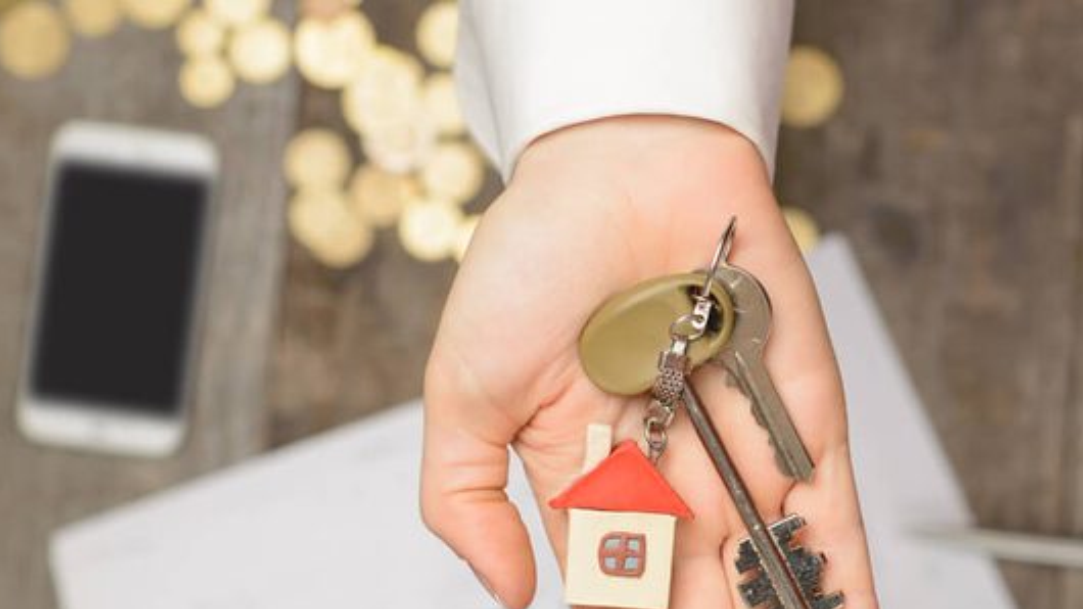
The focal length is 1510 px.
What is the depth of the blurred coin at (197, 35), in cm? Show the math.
Edges: (175, 32), (224, 32)
Real size: about 2.4 cm
Size in pixels = 224 - 175 = 49 px
Depth = focal length * real size / size in pixels = 1510 * 2.4 / 49 = 74.0 cm
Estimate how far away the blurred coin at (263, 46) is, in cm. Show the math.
Edges: (266, 17), (266, 83)
Real size: about 3.2 cm
Size in pixels = 83 - 17 = 66 px
Depth = focal length * real size / size in pixels = 1510 * 3.2 / 66 = 73.2 cm
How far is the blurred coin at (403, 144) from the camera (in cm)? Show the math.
Edges: (360, 139), (436, 139)
Real size: about 3.7 cm
Size in pixels = 436 - 360 = 76 px
Depth = focal length * real size / size in pixels = 1510 * 3.7 / 76 = 73.5 cm
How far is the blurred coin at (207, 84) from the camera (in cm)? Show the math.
Edges: (178, 81), (236, 81)
Real size: about 2.8 cm
Size in pixels = 236 - 178 = 58 px
Depth = focal length * real size / size in pixels = 1510 * 2.8 / 58 = 72.9 cm
